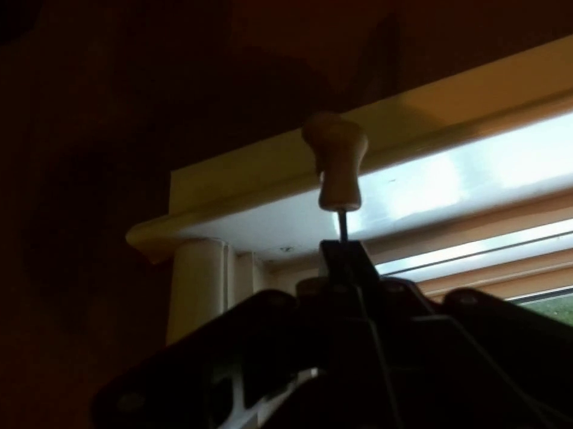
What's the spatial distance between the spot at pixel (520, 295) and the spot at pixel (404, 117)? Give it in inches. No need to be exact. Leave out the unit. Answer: 7
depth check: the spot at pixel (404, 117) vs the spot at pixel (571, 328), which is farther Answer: spot at pixel (404, 117)
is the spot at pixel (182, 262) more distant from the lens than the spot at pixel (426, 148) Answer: yep
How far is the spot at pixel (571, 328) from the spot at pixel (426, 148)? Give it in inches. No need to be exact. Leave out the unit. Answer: 8
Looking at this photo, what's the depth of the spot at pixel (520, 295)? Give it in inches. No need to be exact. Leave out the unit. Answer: 15
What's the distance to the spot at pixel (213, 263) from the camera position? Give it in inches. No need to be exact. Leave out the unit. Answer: 14
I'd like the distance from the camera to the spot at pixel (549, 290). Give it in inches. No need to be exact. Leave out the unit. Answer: 15
